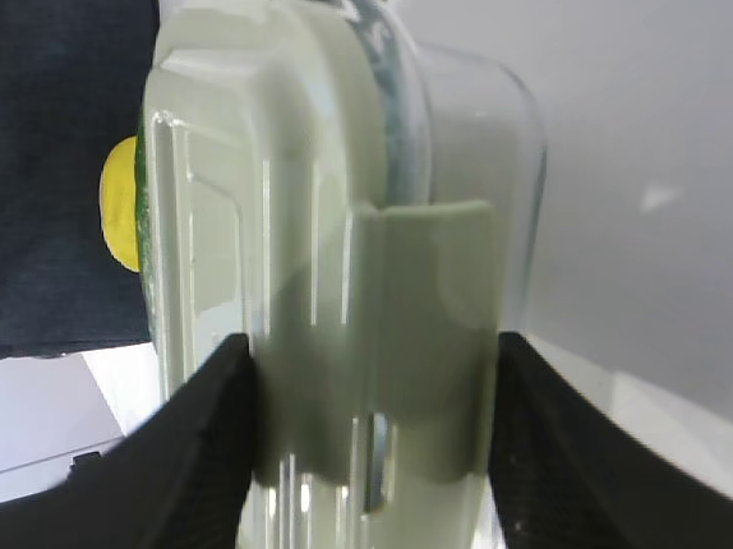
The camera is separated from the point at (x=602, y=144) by 0.114 m.
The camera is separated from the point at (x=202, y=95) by 0.118 m.
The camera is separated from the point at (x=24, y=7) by 0.291 m.
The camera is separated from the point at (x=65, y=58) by 0.304 m.
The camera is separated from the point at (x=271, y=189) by 0.095 m.
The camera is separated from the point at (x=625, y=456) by 0.078 m.
